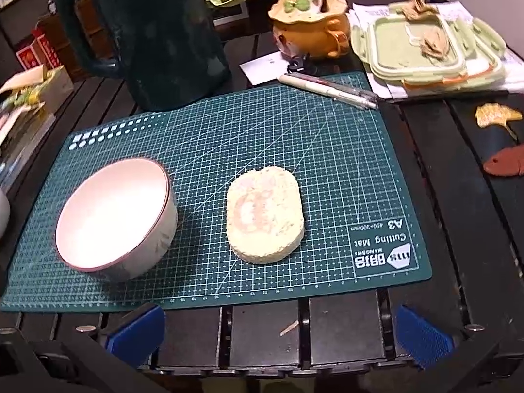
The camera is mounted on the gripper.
**Question:** How far from the white bowl near (x=114, y=219) is the dark green kettle near (x=155, y=28)?
[A] 26.0 cm
[B] 44.8 cm
[C] 15.1 cm
[D] 77.2 cm
**Answer:** [A]

**Question:** teleop here, will the pale yellow oval sponge fit between the pads at 5 cm open?
[A] No
[B] Yes
**Answer:** [A]

**Question:** how far away is the orange ceramic pot from the camera in this shot
[A] 81.8 cm
[B] 164.8 cm
[C] 40.6 cm
[D] 20.1 cm
**Answer:** [C]

**Question:** Which is nearer in depth, the pale yellow oval sponge or the dark green kettle?
[A] the pale yellow oval sponge
[B] the dark green kettle
**Answer:** [A]

**Question:** What depth does the camera see the white bowl at?
[A] 26.5 cm
[B] 47.0 cm
[C] 14.9 cm
**Answer:** [A]

**Question:** Distance of the green cutting mat from the lens?
[A] 35.0 cm
[B] 69.2 cm
**Answer:** [A]

